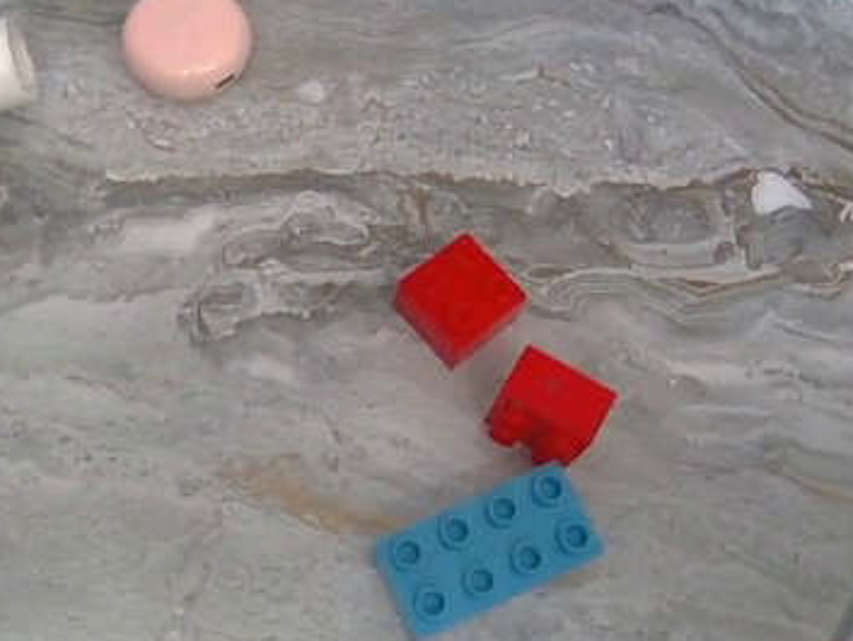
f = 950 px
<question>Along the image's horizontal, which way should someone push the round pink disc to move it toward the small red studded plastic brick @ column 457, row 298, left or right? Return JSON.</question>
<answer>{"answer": "right"}</answer>
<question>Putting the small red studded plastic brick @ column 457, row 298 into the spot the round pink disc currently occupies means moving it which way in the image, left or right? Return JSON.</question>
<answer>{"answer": "left"}</answer>
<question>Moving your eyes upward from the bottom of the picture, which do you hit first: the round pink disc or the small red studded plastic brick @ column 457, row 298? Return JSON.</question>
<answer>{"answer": "the small red studded plastic brick"}</answer>
